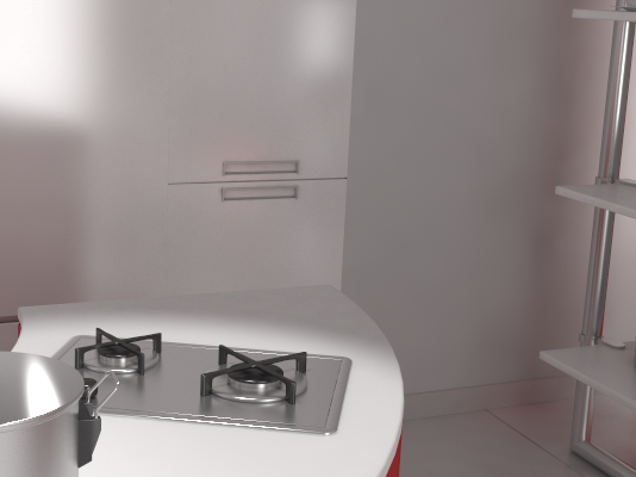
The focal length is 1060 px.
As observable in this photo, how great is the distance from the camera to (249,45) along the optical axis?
3.18m

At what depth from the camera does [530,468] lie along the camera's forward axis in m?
3.38

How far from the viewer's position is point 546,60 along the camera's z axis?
143 inches

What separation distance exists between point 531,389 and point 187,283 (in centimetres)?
141

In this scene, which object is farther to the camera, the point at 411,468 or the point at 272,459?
the point at 411,468

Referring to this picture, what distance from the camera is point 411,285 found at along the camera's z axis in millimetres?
3615

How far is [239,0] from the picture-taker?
10.3 ft

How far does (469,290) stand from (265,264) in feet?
2.59

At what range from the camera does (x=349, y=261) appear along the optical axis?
11.5 feet

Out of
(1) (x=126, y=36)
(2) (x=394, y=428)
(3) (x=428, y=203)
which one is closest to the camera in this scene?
(2) (x=394, y=428)

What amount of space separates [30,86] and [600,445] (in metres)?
2.18

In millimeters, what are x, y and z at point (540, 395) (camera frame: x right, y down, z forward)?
(820, 578, 3929)

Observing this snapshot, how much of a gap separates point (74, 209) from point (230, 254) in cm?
52

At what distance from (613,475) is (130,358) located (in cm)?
217

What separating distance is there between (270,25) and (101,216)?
77 cm

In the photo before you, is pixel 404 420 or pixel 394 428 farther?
pixel 404 420

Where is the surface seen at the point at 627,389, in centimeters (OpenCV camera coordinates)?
(85, 42, 294)

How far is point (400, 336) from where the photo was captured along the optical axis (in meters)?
3.65

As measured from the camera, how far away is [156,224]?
3.19 meters

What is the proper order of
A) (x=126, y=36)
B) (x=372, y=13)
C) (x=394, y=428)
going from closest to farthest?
(x=394, y=428) < (x=126, y=36) < (x=372, y=13)

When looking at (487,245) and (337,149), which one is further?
(487,245)

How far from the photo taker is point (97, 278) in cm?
316

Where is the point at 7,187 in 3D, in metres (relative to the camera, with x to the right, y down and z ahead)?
(-0.88, -0.14, 2.99)
